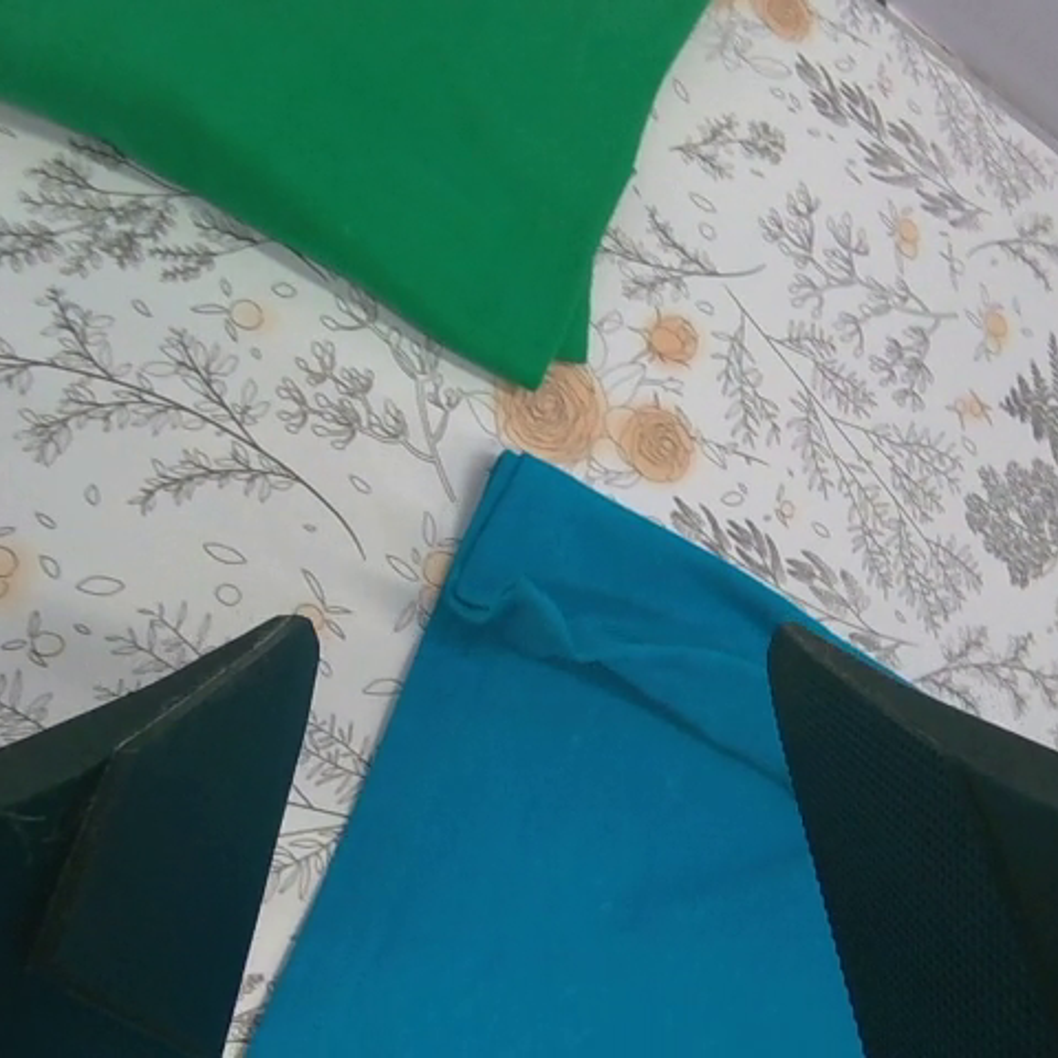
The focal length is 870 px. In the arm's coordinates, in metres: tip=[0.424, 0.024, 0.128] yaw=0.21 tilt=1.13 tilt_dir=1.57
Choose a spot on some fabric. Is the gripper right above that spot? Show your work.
Fabric: pixel (583, 880)
Going straight down, the gripper lands at: (380, 671)
Offset right in the picture ~ 0.065 m
Offset up in the picture ~ -0.061 m
Picture right, in the arm's axes = (cos(yaw), sin(yaw)) = (cos(0.21), sin(0.21)) = (0.978, 0.208)
Picture up, in the arm's axes = (-sin(yaw), cos(yaw)) = (-0.208, 0.978)
Move = offset right * picture right + offset up * picture up = 0.065 * (0.978, 0.208) + (-0.061) * (-0.208, 0.978) = (0.076, -0.046) m
Goal = tip + move = (0.424, 0.024) + (0.076, -0.046) = (0.500, -0.022) m
Distance to move = sqrt(0.076**2 + (-0.046)**2) = 0.089 m
Lined up (within 0.02 m)? 0.089 >= 0.02, so no
